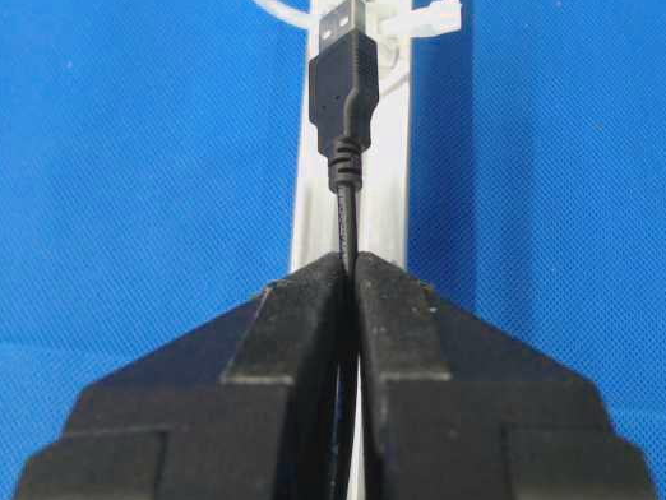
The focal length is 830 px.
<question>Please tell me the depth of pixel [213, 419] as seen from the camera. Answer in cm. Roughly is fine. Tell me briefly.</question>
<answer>The depth is 7 centimetres.</answer>
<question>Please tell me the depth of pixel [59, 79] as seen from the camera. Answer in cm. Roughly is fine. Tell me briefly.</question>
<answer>25 centimetres, roughly.</answer>
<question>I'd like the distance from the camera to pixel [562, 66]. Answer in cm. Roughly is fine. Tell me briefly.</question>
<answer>Depth: 26 centimetres.</answer>
